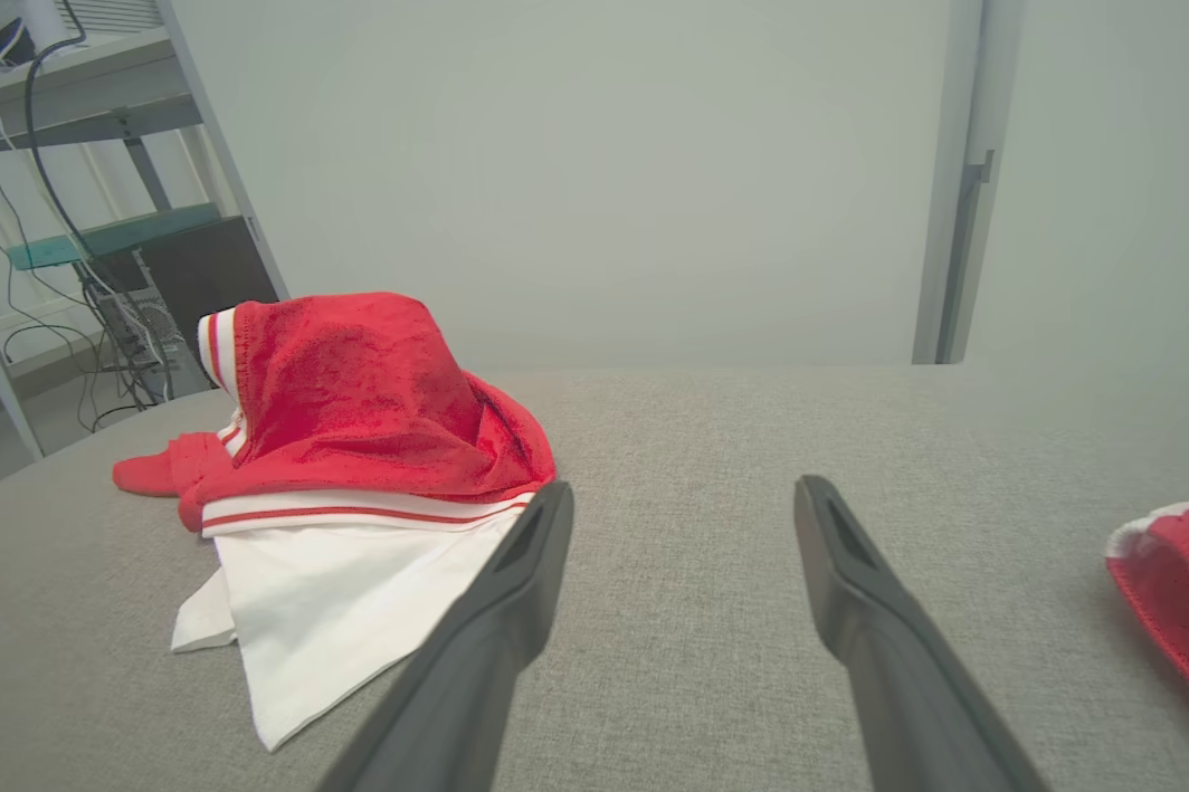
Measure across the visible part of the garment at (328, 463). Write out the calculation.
Actual size ≈ 18.4 cm
Edge pixels: (177, 613), (446, 347)
Size in the image = √((446 − 177)² + (613 − 347)²) = 378 px
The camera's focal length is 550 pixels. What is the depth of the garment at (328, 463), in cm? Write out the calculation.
Distance = focal length × actual size / size in the image = 550 × 18.4 / 378 = 26.8 cm
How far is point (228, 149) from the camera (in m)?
0.726
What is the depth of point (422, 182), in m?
0.712
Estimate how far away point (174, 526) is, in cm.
32.9
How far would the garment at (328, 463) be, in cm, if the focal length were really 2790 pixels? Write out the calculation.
Distance = focal length × actual size / size in the image = 2790 × 18.4 / 378 = 135.8 cm
